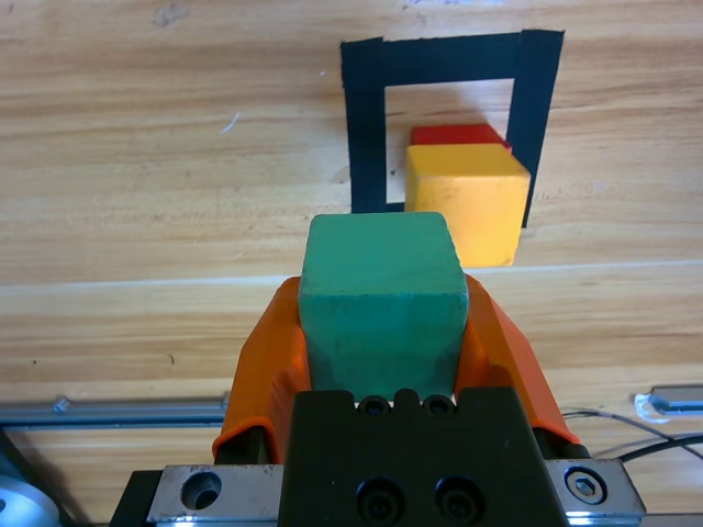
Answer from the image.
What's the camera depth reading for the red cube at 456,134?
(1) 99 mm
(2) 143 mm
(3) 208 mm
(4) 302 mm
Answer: 3
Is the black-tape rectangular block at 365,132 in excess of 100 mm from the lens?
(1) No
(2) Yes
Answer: 2
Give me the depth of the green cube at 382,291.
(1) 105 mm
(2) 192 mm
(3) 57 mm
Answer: 1
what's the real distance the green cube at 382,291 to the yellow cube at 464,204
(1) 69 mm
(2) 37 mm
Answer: 1
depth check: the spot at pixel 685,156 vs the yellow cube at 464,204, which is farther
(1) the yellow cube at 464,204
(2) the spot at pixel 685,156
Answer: 2
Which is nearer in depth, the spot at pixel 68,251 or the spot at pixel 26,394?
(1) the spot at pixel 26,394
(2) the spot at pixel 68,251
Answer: 2
